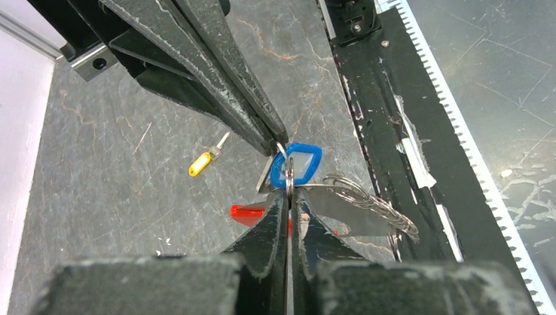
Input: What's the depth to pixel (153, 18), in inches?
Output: 4.1 in
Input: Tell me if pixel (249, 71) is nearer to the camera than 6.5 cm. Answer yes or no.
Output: No
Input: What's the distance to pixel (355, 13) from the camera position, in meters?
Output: 0.505 m
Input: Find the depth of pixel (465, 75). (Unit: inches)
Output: 16.3 in
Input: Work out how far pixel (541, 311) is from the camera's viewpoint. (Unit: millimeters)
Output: 302 mm
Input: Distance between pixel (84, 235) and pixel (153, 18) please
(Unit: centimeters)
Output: 62.3 cm
